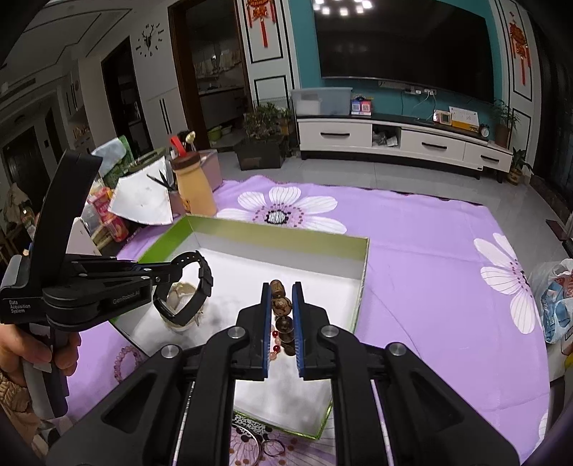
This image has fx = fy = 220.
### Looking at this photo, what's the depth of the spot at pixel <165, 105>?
about 2133 mm

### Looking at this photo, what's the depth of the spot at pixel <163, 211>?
about 425 mm

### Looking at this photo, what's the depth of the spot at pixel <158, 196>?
about 440 mm

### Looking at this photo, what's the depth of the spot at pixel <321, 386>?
about 176 mm

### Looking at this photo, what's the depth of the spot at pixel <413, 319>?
about 217 mm

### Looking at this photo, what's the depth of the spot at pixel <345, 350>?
about 68 mm

